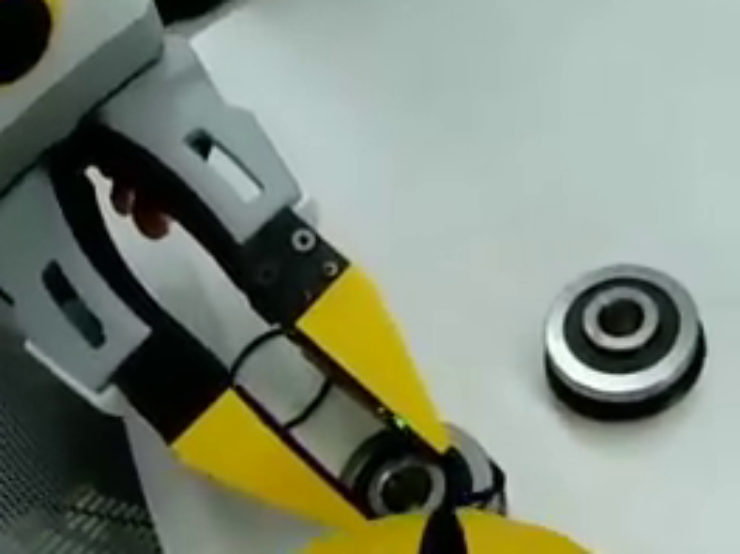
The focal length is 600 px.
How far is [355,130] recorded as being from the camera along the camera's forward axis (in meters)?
0.290

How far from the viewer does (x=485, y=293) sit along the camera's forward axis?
194 mm

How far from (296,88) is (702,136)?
0.773ft

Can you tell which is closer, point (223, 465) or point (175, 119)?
point (223, 465)

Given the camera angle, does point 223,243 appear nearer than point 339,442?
Yes

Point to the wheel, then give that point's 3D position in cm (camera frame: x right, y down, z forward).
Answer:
(392, 476), at (0.5, 4.9, 14.1)

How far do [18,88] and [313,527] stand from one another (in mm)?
138

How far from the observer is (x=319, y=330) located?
0.445 feet

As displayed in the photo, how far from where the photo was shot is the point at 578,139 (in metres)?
0.226

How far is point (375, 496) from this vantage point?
0.139 meters

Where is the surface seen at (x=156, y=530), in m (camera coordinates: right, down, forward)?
(-0.073, 0.086, 0.179)

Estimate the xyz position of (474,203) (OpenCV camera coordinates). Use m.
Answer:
(0.040, -0.028, 0.224)

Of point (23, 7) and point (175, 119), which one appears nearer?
point (23, 7)

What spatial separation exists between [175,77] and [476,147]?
0.139 metres

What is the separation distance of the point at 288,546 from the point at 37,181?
12.1 centimetres

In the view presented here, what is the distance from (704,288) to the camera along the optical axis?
0.162 m

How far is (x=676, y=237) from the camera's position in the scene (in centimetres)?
17.7

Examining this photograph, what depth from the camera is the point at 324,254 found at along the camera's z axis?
140 mm
